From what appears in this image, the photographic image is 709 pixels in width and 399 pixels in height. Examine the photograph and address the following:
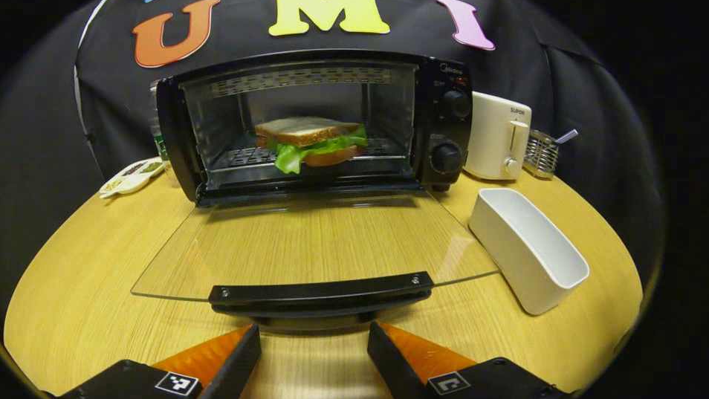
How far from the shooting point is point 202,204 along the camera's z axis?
21.9cm

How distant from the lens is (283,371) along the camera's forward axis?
101 mm

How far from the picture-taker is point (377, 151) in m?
0.27

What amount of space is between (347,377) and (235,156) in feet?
0.98

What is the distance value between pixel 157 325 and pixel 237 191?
0.575ft

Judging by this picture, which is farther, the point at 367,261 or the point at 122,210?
the point at 122,210

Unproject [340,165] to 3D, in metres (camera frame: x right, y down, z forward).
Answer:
(-0.015, -0.042, 0.251)

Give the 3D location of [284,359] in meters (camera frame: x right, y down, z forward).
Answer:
(-0.040, 0.111, 0.110)

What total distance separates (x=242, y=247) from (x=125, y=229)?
205mm

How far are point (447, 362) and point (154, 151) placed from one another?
79.0 centimetres

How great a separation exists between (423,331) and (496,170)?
292 mm

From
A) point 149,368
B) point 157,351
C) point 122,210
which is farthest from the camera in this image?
point 122,210

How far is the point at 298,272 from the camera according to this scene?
175 millimetres

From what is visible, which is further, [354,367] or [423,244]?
[423,244]

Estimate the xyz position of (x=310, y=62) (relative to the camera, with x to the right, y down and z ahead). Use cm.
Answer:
(-3.3, -14.3, 17.8)

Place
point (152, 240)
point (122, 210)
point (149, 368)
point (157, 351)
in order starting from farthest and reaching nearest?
1. point (122, 210)
2. point (152, 240)
3. point (157, 351)
4. point (149, 368)

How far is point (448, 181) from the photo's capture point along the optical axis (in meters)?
0.27

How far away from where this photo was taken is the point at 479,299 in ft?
0.50

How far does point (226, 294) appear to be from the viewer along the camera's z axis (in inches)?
4.31

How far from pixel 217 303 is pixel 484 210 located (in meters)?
0.22

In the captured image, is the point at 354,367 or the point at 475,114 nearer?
the point at 354,367

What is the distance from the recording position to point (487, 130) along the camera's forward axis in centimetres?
28.1

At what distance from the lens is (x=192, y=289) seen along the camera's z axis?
0.15 metres
